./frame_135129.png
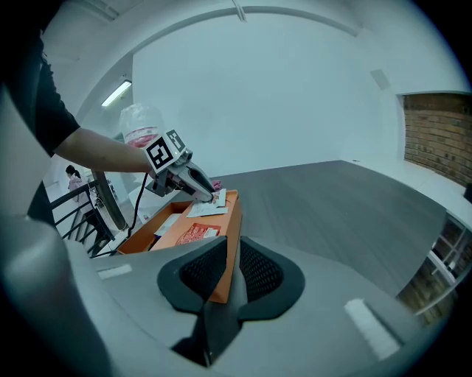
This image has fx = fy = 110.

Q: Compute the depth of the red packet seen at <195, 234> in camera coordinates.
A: About 17.6 centimetres.
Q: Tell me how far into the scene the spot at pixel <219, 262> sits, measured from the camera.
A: About 9.4 centimetres.
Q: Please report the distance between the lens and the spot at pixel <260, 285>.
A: About 6.7 centimetres.
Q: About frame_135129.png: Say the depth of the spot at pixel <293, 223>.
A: About 26.3 centimetres.
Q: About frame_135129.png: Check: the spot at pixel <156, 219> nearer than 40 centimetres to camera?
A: Yep.
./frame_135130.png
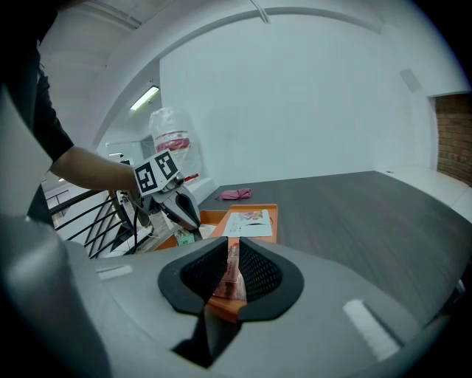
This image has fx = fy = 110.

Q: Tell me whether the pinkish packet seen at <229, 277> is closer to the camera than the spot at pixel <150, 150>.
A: Yep.
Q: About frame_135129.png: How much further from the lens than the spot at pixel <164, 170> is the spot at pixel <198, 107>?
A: About 39.7 centimetres.
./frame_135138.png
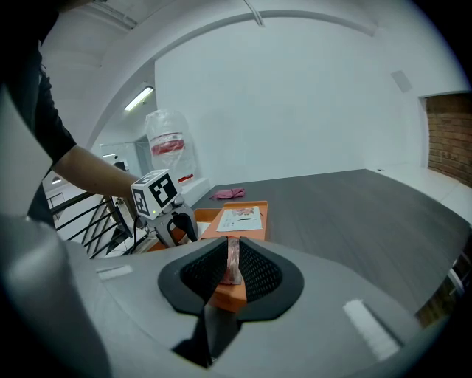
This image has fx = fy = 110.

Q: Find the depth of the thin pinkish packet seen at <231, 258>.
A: About 14.9 centimetres.
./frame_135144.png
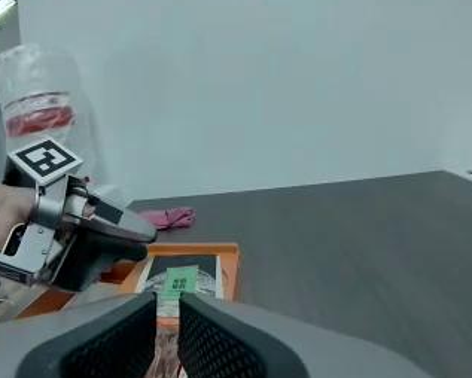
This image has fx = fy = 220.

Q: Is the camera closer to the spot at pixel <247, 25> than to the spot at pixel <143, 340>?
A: Nope.
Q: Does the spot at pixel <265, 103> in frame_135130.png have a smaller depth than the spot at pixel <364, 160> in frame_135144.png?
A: Yep.
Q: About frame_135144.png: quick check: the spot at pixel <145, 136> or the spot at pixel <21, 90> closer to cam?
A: The spot at pixel <21, 90>.
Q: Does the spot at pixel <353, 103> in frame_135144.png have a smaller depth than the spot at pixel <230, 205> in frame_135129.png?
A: Nope.
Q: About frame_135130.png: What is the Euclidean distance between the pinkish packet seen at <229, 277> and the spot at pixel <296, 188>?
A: About 52.1 centimetres.
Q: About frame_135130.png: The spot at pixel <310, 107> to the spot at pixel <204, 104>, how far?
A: About 66.3 centimetres.
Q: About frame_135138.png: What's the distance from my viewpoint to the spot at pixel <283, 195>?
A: About 49.2 centimetres.
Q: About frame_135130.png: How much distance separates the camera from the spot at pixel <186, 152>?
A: About 54.0 centimetres.
